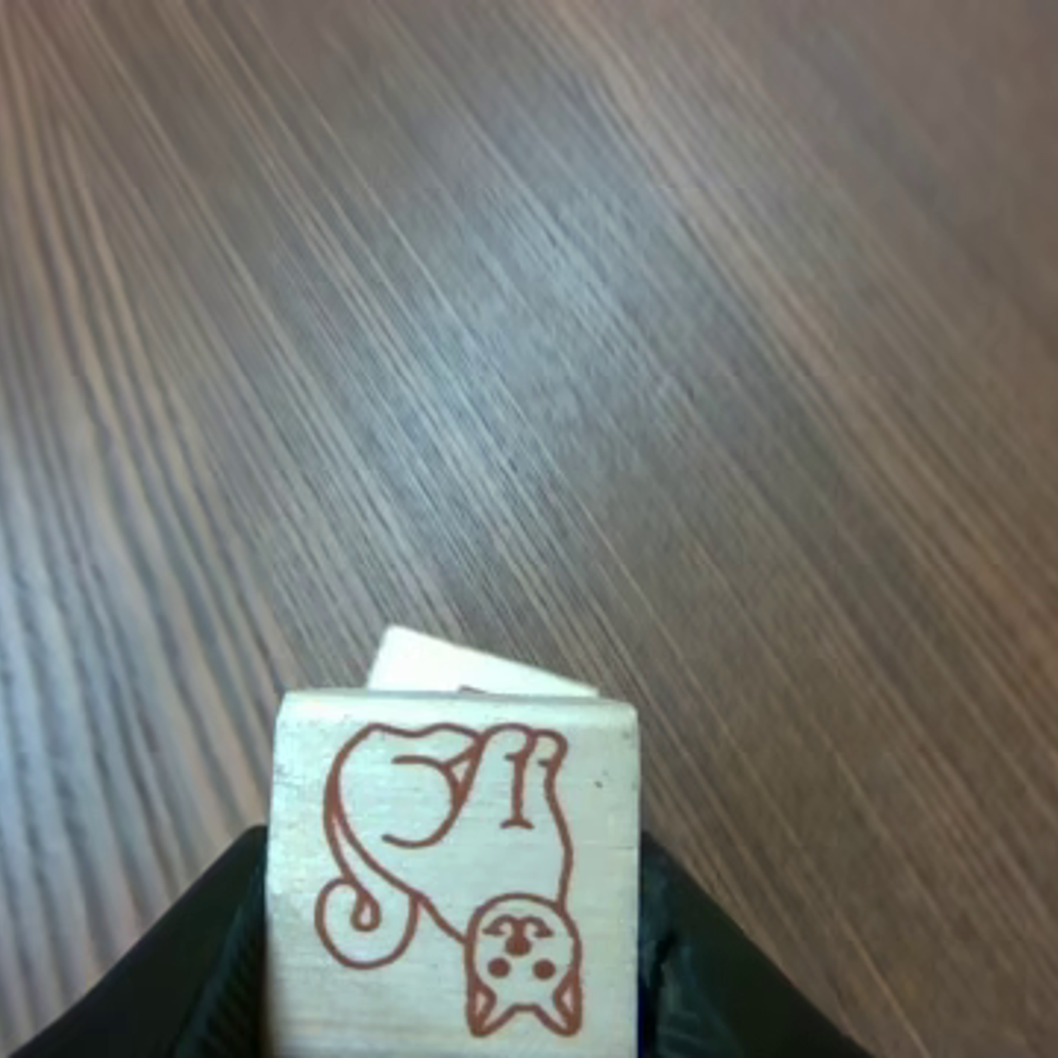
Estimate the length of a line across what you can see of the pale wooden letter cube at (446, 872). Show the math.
Real size: about 3.2 cm
Opposite edges: (268, 872), (636, 872)
Size in pixels = 636 - 268 = 368 px
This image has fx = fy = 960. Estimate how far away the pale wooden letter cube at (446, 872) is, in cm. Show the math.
Distance = focal length * real size / size in pixels = 960 * 3.2 / 368 = 8.3 cm
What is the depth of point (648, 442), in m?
0.200
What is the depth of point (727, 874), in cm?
17.0
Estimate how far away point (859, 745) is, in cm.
17.5
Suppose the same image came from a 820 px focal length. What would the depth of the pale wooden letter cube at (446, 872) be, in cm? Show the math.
Distance = focal length * real size / size in pixels = 820 * 3.2 / 368 = 7.1 cm
